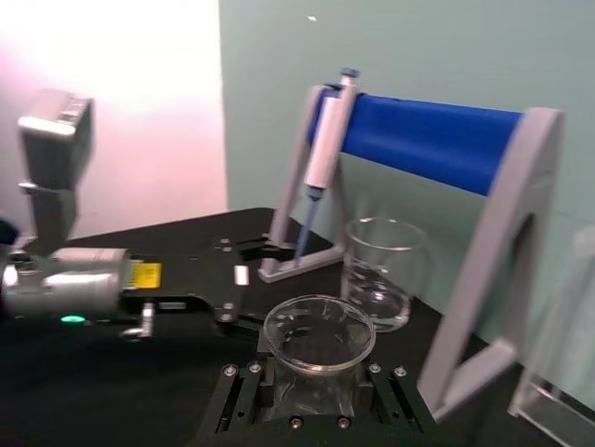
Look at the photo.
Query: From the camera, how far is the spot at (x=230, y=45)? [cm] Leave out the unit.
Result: 85.7
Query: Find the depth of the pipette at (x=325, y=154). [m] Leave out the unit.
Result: 0.422
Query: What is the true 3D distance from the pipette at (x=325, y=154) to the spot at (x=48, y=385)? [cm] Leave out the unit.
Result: 36.8
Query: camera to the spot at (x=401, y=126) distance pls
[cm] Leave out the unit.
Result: 36.5
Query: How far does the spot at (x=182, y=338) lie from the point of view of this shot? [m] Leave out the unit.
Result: 0.416
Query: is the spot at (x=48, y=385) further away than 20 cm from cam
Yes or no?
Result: Yes
